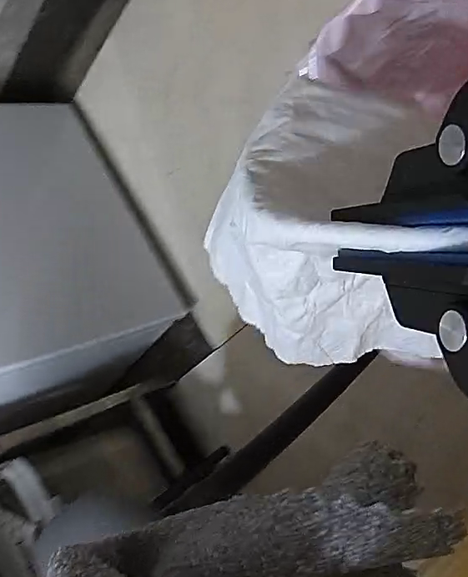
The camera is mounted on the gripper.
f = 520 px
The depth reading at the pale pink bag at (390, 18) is 32.6 centimetres.
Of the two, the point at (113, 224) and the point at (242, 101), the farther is the point at (113, 224).
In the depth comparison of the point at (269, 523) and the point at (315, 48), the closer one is the point at (269, 523).
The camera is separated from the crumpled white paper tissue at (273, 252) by 13.3 centimetres.
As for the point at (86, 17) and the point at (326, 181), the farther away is the point at (86, 17).
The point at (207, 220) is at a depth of 81.9 centimetres.
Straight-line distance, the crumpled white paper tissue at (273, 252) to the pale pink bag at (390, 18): 28.7 centimetres.
